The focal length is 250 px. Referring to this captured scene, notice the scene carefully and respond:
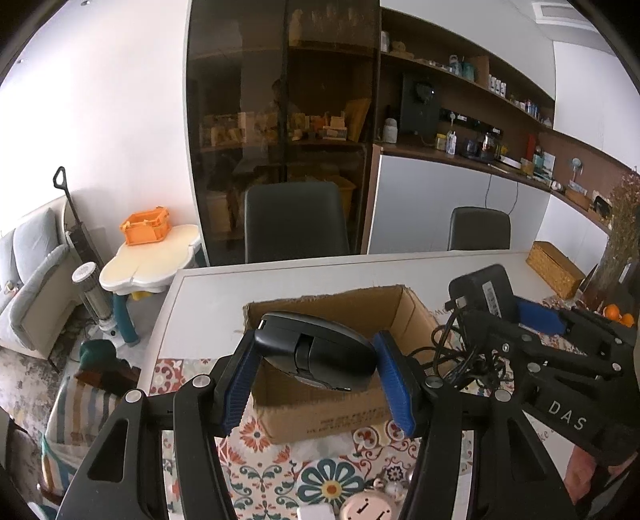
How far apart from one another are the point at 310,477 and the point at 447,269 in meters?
0.633

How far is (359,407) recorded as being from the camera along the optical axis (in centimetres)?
23.0

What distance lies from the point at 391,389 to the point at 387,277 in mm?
557

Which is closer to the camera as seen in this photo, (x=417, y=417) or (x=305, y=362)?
(x=417, y=417)

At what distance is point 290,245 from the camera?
920 millimetres

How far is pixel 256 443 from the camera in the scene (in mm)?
284

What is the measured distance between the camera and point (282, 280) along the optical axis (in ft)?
1.944

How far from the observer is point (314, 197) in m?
0.901

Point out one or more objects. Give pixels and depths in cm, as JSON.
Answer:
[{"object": "black computer mouse", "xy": [316, 356], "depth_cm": 9.2}, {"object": "open cardboard box", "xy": [340, 404], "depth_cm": 21.2}]

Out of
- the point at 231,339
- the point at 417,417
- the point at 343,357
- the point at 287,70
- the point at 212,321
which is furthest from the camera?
the point at 287,70

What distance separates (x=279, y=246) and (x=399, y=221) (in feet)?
2.009

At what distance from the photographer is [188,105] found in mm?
766

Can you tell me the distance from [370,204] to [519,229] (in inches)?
45.16

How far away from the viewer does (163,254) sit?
111.6cm

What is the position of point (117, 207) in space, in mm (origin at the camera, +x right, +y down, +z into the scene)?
(-1367, -438, 1221)

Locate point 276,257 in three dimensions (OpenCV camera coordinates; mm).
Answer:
(-154, -55, 918)

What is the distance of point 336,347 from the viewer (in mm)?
94
